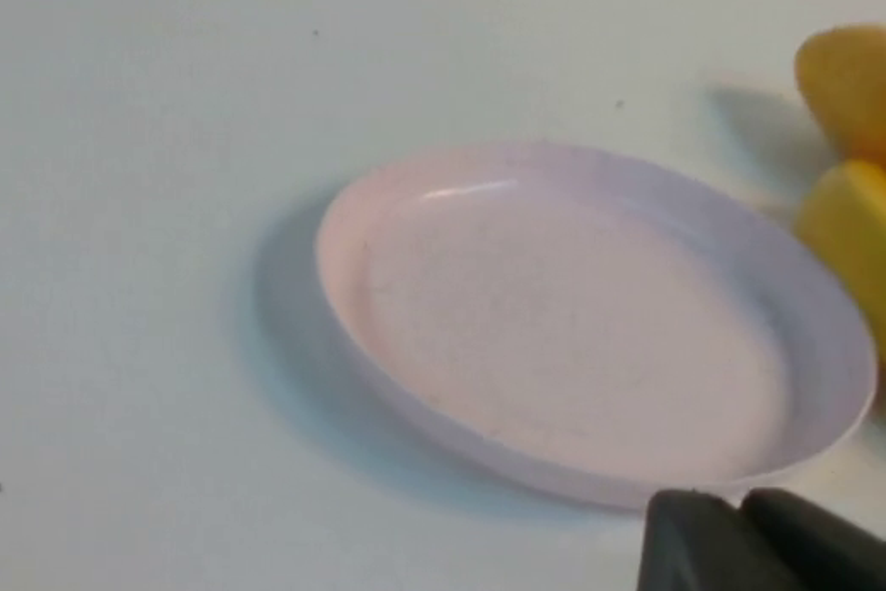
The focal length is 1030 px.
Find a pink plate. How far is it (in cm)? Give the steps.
Location: (576, 315)
Opposite edges: (316, 256), (871, 395)
Size in pixels = √((871 - 316)² + (395 - 256)²) = 572 px
True size ≈ 18.0 cm
Depth = focal length · true size / size in pixels = 1030 · 18.0 / 572 = 32.4 cm
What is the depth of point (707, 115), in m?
0.492
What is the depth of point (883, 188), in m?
0.378
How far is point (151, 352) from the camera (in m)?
0.315
